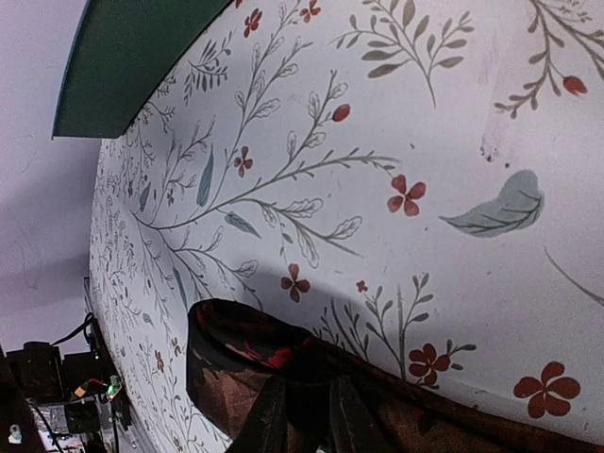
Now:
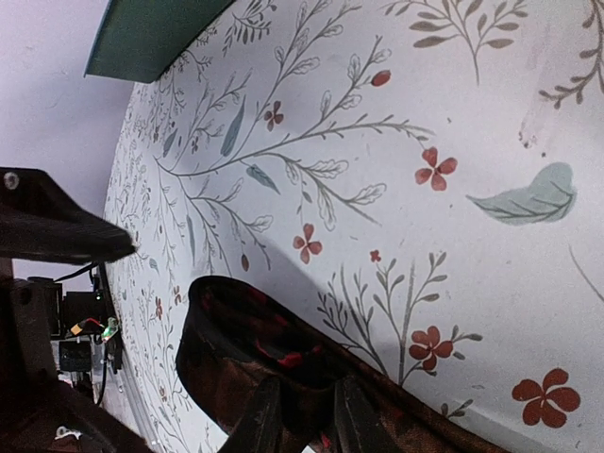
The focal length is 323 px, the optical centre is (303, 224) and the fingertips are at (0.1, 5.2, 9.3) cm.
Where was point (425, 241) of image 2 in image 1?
[406, 265]
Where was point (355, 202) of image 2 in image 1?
[334, 237]
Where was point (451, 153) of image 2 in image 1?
[419, 178]
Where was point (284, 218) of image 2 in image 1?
[269, 261]
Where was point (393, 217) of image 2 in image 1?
[372, 247]
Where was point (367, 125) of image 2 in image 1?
[335, 161]
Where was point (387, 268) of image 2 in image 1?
[375, 296]
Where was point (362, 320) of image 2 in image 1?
[360, 348]
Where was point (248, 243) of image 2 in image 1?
[238, 288]
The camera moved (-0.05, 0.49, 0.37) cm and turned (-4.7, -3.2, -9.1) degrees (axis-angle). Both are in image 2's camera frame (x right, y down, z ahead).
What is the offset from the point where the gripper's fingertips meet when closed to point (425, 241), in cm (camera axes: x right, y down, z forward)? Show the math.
Match in image 1: (406, 265)
Lens distortion: too large to triangulate
Depth by eye: about 8.5 cm
Right of the camera: about 3.4 cm
Down from the camera: about 0.5 cm
From the fingertips = (right, down, depth) - fingertips = (3.4, 0.5, 8.5) - (0.1, 5.2, 9.3) = (3.3, -4.7, -0.8) cm
Between the fingers? no
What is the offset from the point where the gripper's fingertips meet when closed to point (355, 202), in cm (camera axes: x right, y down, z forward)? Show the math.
Match in image 1: (334, 237)
Lens distortion: small
With the camera's turn undone = (334, 237) rotated by (4.7, 3.2, 9.1) degrees = (352, 217)
Disparity in y = 217 - 202 = 15 px
Pixels from centre = 217 - 224 = -7 px
Depth = (focal length * move down - pixels from centre * move ahead) / disparity = (323 * 0.49 - (-7) * 0.37) / 15 = (158.27 - (-2.59)) / 15 = 160.86 / 15 = 10.7 cm
Right of the camera = (x - centre x) * depth / focal length = (355 - 303) * 10.7 / 323 = 1.7 cm
Down from the camera = (y - centre y) * depth / focal length = (202 - 224) * 10.7 / 323 = -0.7 cm
From the fingertips = (right, down, depth) - fingertips = (1.7, -0.7, 10.7) - (0.1, 5.2, 9.3) = (1.6, -5.9, 1.4) cm
Between the fingers? no
